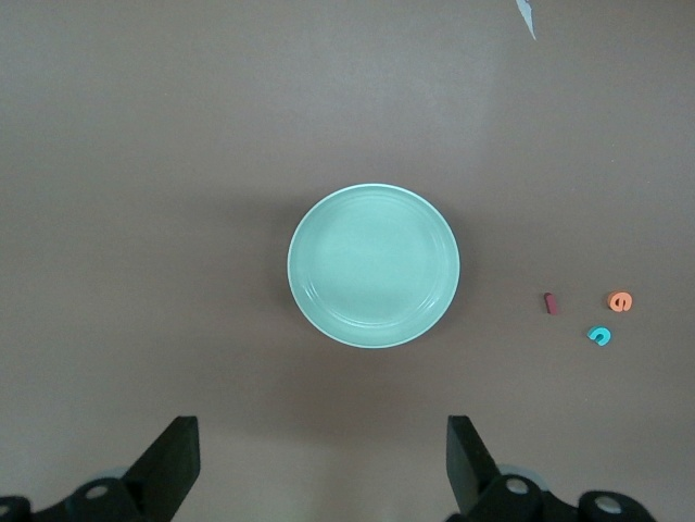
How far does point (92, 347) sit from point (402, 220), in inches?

I get 17.3 in.

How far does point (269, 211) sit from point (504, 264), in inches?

I get 11.3 in.

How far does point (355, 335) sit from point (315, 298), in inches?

I get 2.6 in.

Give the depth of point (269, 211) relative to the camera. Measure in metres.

Estimated at 0.496 m.

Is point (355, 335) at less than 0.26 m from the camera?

no

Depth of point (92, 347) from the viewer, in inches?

21.9 in or so.

